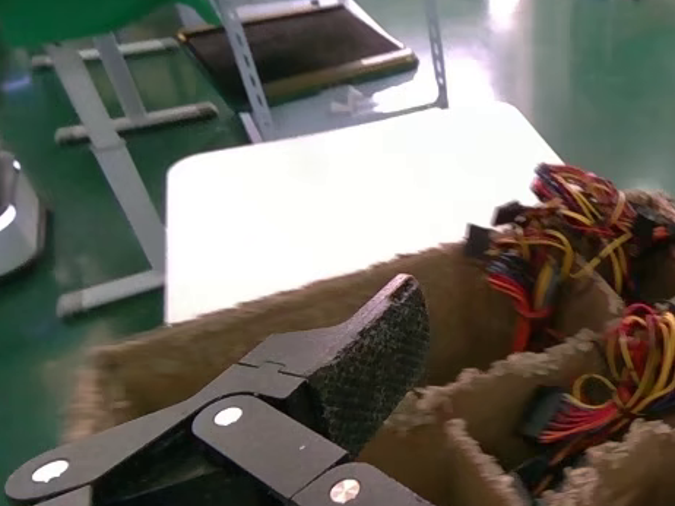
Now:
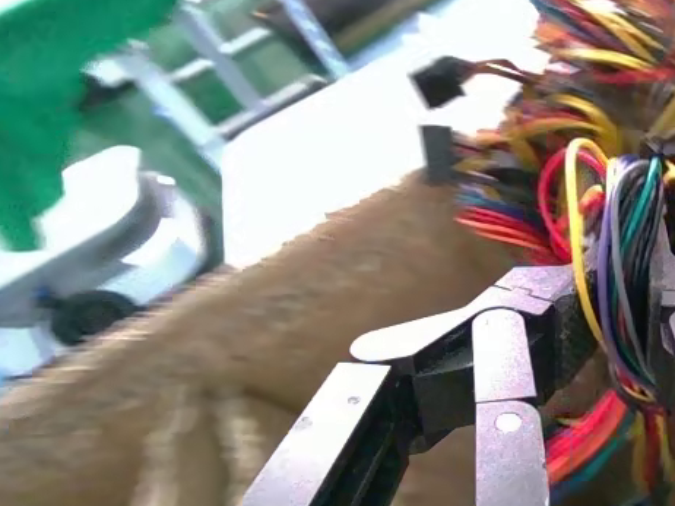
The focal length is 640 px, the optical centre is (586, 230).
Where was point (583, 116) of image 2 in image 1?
[560, 242]
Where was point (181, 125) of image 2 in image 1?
[84, 120]
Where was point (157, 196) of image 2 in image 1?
[6, 179]
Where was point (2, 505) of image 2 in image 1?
[168, 381]
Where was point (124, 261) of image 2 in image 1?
out of view
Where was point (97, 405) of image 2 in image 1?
[250, 333]
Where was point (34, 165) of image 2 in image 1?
out of view
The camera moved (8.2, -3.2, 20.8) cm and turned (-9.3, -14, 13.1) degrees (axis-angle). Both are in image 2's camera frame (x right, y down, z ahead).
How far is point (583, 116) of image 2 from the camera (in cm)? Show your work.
Same point in image 1: (560, 242)
Lens distortion: small
Without the rotation = (560, 242) rotated by (9.3, 14, -13.1) degrees = (709, 125)
Shift in x = 709 − 583 = 126 px
Pixels from centre = 709 − 586 = 123 px
Depth = (focal length × move right − pixels from centre × move ahead) ÷ shift = (640 × 8.2 − 123 × 20.8) ÷ 126 = (5248 − 2558.4) ÷ 126 = 2689.6 ÷ 126 = 21.3 cm
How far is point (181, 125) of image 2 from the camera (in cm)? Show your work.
Same point in image 1: (84, 120)
Lens distortion: small
Without the rotation = (84, 120) rotated by (9.3, 14, -13.1) degrees = (269, 122)
Shift in x = 269 − 181 = 88 px
Pixels from centre = 269 − 586 = -317 px
Depth = (focal length × move right − pixels from centre × move ahead) ÷ shift = (640 × 8.2 − (-317) × 20.8) ÷ 88 = (5248 − (-6593.6)) ÷ 88 = 11841.6 ÷ 88 = 134.6 cm
